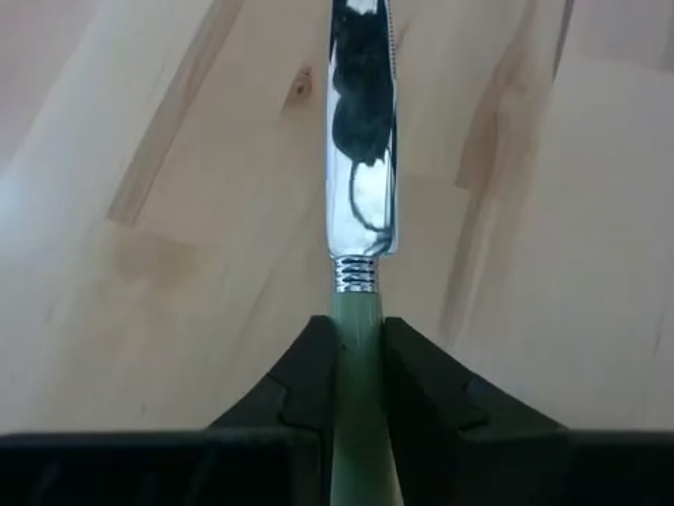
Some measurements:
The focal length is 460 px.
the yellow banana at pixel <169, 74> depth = not in the image
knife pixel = <360, 167>
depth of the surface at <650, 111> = 158 millimeters
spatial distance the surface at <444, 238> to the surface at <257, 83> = 87 millimeters
